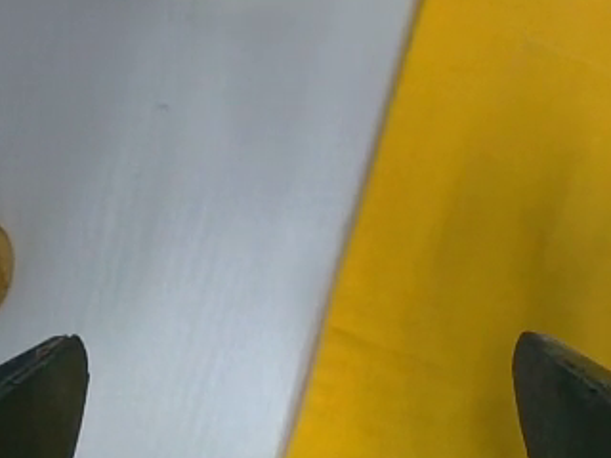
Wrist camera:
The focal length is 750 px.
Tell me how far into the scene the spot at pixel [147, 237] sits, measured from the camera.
0.282 metres
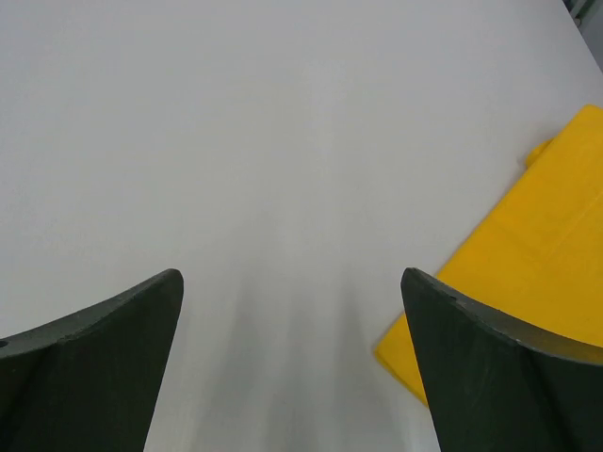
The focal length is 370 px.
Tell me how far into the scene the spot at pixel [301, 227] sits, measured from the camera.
0.245 metres
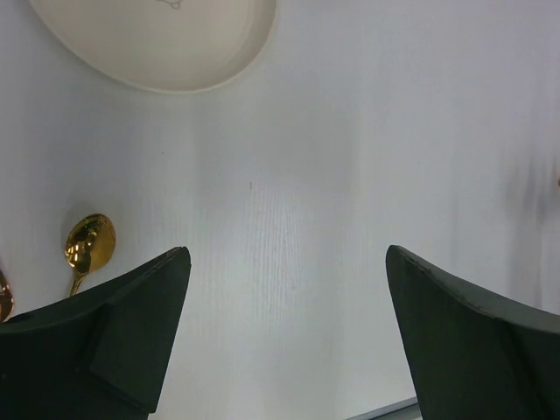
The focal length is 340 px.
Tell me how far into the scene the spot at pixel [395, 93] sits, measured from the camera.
0.399 metres
